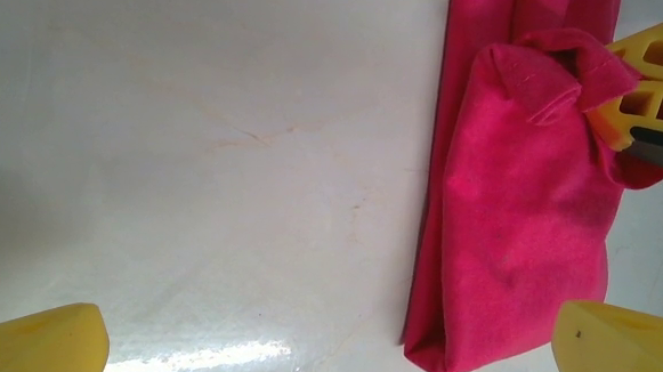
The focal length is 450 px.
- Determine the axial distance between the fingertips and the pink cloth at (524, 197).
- 4 in
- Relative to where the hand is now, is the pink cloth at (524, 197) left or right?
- right
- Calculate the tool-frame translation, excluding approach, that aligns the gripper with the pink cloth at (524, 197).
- 3 in to the right, 1 in down
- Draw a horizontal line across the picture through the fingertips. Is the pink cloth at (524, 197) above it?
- yes
